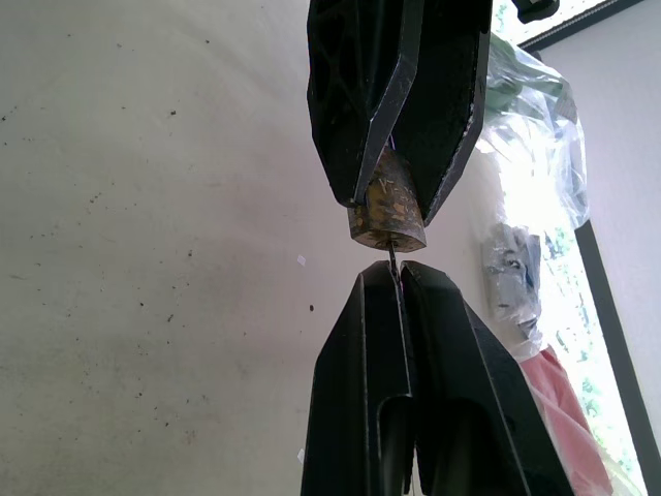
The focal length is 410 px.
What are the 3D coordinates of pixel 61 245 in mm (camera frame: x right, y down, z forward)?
(-86, -1, 131)

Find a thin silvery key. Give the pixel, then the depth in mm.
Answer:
[392, 251], 101 mm

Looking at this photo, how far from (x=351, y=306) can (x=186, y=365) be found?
4.03 inches

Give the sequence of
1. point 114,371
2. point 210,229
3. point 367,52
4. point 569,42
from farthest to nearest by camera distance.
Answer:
point 569,42, point 210,229, point 114,371, point 367,52

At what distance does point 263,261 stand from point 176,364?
0.223 feet

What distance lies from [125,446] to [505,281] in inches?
15.52

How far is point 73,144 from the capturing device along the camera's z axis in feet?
0.474

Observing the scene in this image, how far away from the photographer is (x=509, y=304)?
1.373 feet

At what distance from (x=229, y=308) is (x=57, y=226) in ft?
0.240

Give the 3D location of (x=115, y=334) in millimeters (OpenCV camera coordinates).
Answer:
(-71, 29, 136)

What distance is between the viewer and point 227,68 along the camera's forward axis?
0.226 metres

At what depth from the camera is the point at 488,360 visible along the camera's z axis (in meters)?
0.064

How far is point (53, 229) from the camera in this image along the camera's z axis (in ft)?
0.428

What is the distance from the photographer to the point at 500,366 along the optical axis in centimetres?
6.4

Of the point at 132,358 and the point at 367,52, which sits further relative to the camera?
the point at 132,358

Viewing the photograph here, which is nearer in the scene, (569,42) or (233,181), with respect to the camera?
(233,181)

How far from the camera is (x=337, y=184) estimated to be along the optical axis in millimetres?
101

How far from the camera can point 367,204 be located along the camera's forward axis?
3.94 inches
